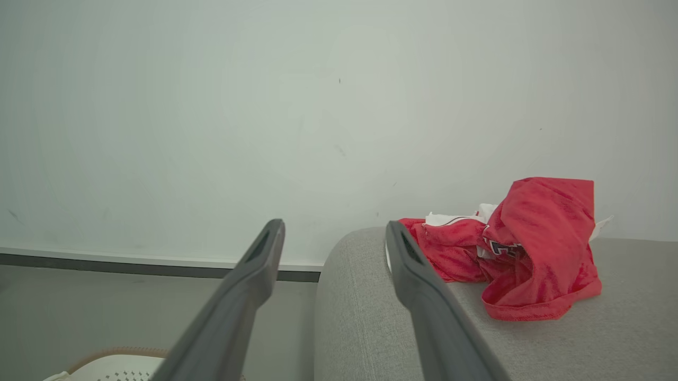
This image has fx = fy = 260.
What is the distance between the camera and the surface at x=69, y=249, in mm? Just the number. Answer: 743
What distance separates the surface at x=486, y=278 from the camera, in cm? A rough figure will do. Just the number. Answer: 33
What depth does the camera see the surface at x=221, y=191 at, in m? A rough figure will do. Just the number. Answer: 0.70
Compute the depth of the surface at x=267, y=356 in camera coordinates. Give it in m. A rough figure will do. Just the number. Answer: 0.60
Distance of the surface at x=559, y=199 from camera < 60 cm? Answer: Yes
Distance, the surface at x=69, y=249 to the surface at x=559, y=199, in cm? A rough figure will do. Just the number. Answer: 115
